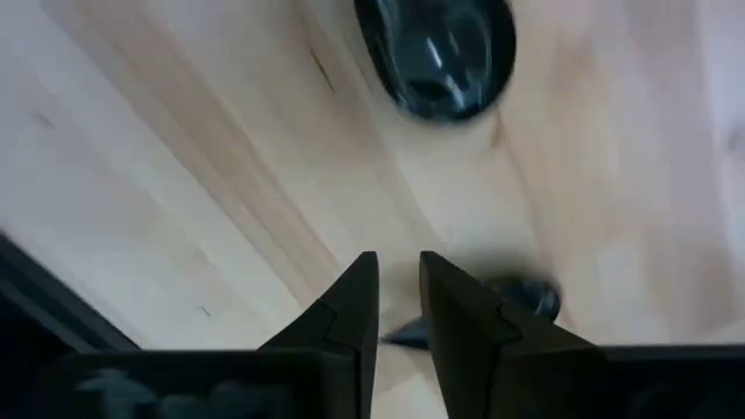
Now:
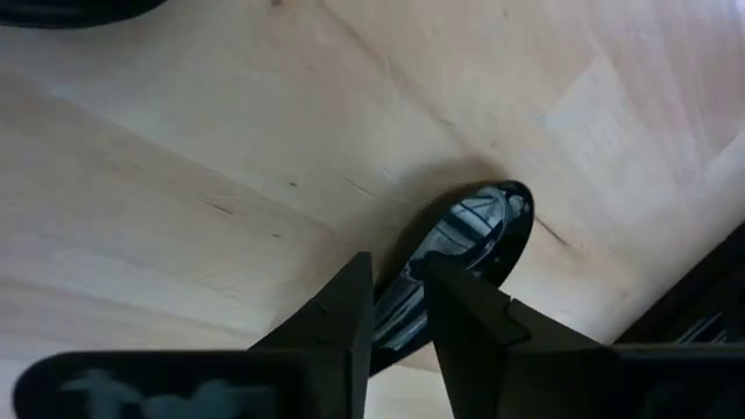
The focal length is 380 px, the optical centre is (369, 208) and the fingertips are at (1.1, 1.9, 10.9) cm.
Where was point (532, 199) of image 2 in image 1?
[560, 299]
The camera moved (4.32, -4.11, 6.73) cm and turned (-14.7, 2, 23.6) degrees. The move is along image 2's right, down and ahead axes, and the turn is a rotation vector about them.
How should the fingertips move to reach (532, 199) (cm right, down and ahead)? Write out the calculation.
Match in image 1: (560, 299)
Lens distortion: small
Corrected for the turn = (560, 299) rotated by (14.7, -2, -23.6) degrees = (544, 123)
Parallax in y = 123 - 199 = -76 px
Pixels from centre = 123 - 208 = -85 px
Depth = (focal length * move down - pixels from centre * move ahead) / parallax = (380 * (-4.11) - (-85) * 6.73) / (-76) = (-1561.8 - (-572.05)) / (-76) = -989.75 / (-76) = 13.0 cm
Right of the camera = (x - centre x) * depth / focal length = (532 - 369) * 13.0 / 380 = 5.6 cm
Down from the camera = (y - centre y) * depth / focal length = (199 - 208) * 13.0 / 380 = -0.3 cm
Offset = (right, down, depth) - fingertips = (5.6, -0.3, 13.0) - (1.1, 1.9, 10.9) = (4.5, -2.2, 2.1) cm
Between the fingers? no
